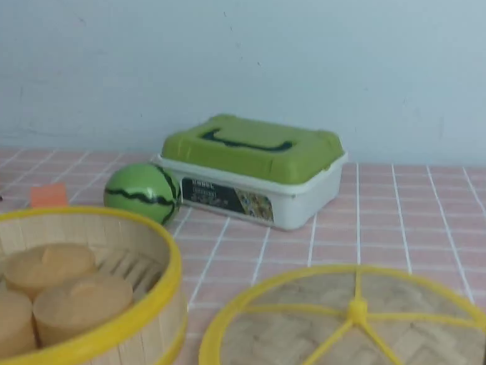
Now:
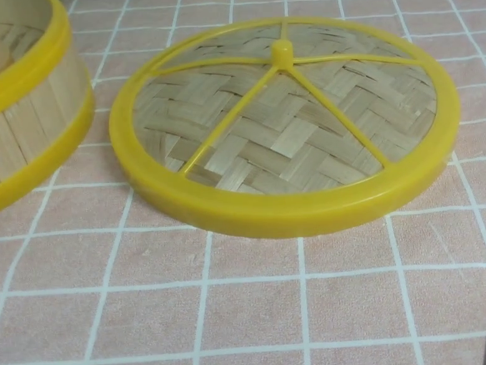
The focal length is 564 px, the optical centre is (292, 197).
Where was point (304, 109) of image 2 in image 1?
[374, 364]
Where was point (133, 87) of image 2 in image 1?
[223, 321]
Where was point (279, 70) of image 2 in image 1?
[353, 324]
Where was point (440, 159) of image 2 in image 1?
out of view
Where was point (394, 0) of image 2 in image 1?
[456, 256]
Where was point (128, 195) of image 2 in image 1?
out of view
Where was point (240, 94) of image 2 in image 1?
[317, 342]
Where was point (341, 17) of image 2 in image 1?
[408, 268]
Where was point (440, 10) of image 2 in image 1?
out of view
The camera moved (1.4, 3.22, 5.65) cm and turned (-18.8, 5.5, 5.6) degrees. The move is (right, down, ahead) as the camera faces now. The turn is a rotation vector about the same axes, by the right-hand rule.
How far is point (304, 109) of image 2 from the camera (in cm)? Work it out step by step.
In image 1: (374, 364)
Lens distortion: small
With the camera's turn undone = (374, 364) rotated by (18.8, -5.5, -5.6) degrees = (323, 168)
Shift in y = 168 - 109 = 59 px
Pixels from centre = 168 - 197 = -29 px
Depth = (focal length * move down - pixels from centre * move ahead) / shift = (564 * 3.22 - (-29) * 5.65) / 59 = (1816.08 - (-163.85)) / 59 = 1979.93 / 59 = 33.6 cm
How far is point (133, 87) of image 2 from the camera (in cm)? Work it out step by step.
In image 1: (223, 321)
Lens distortion: small
With the camera's turn undone = (223, 321) rotated by (18.8, -5.5, -5.6) degrees = (172, 143)
Shift in y = 143 - 87 = 56 px
Pixels from centre = 143 - 197 = -54 px
Depth = (focal length * move down - pixels from centre * move ahead) / shift = (564 * 3.22 - (-54) * 5.65) / 56 = (1816.08 - (-305.1)) / 56 = 2121.18 / 56 = 37.9 cm
